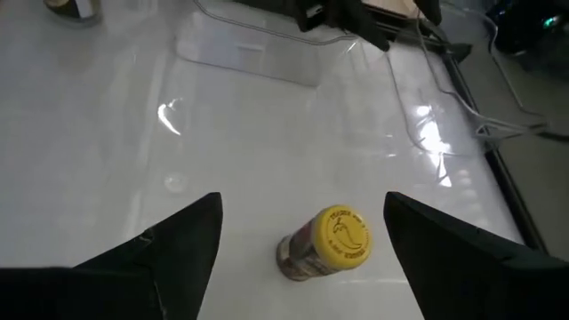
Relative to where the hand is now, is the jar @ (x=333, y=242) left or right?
right
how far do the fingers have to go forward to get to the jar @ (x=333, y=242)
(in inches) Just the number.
3.5
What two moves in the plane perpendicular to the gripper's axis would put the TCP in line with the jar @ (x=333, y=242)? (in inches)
1.1 right and 3.2 down
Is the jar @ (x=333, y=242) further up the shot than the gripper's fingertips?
no
